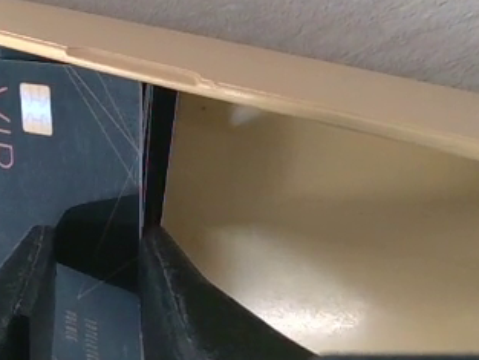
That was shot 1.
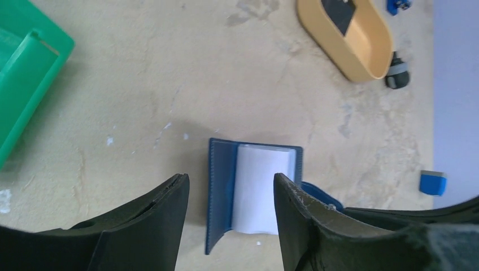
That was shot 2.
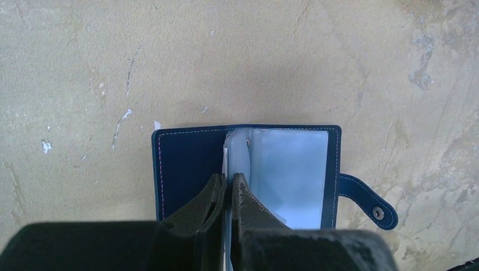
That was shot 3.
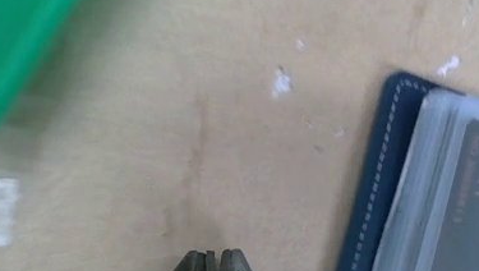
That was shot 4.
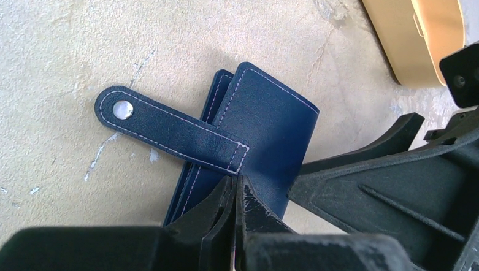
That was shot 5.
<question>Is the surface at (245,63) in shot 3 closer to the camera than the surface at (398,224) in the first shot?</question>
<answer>nope</answer>
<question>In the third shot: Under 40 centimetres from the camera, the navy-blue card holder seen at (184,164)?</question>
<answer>yep</answer>
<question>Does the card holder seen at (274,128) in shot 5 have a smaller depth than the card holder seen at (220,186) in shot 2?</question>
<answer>yep</answer>
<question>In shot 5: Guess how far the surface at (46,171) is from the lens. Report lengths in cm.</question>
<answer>12.1 centimetres</answer>
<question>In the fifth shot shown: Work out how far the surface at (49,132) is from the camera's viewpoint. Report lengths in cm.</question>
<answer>12.1 centimetres</answer>
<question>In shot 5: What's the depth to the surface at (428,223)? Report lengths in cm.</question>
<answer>12.1 centimetres</answer>
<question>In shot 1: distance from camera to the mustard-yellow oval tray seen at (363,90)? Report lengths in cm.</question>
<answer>11.5 centimetres</answer>
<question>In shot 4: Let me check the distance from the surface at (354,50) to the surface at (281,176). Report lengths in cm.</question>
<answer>4.3 centimetres</answer>
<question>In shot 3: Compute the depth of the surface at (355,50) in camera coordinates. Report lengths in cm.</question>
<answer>22.6 centimetres</answer>
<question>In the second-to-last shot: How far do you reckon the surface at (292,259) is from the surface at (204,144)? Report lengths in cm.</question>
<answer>4.2 centimetres</answer>
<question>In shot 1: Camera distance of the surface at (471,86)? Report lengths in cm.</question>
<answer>13.7 centimetres</answer>
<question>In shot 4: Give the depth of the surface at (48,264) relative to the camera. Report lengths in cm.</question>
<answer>14.3 centimetres</answer>
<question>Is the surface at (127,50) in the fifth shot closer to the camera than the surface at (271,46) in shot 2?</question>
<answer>yep</answer>
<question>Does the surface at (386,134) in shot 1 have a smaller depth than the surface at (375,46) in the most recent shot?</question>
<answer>yep</answer>
